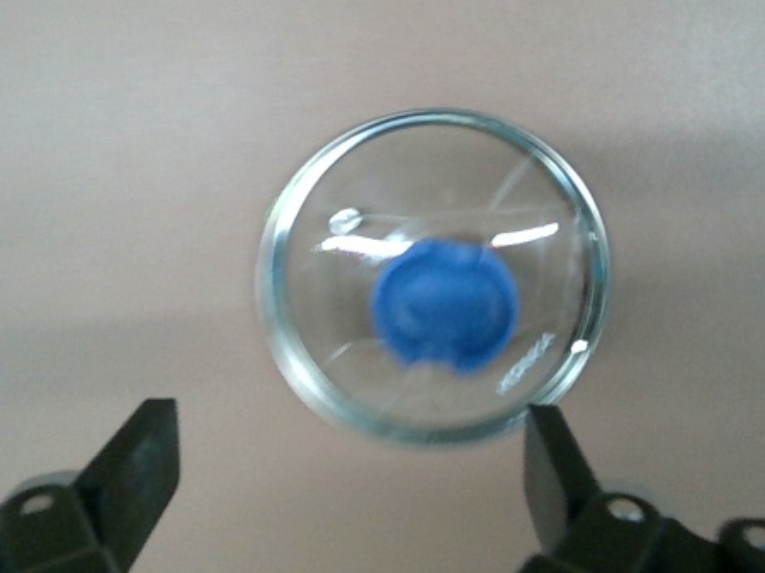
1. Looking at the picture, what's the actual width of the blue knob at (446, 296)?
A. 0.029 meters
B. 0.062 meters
B
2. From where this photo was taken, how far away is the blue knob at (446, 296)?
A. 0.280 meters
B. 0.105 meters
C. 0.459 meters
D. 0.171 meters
A
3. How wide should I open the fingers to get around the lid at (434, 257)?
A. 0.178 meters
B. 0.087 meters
A
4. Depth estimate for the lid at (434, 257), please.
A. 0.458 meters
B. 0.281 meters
B
